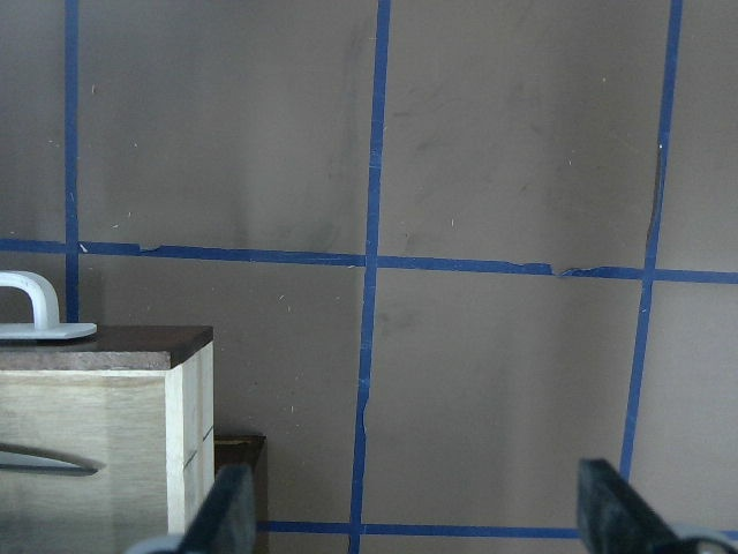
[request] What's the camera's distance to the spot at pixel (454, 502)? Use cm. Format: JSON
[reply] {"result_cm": 47.5}
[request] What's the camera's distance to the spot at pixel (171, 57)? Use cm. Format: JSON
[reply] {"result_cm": 41.9}
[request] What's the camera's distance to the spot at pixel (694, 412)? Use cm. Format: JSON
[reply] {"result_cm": 47.3}
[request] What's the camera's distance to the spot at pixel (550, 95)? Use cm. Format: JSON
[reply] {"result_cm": 43.4}
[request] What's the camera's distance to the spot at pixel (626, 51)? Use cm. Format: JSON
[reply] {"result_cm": 43.1}
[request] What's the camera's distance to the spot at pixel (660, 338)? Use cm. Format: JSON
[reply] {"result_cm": 46.4}
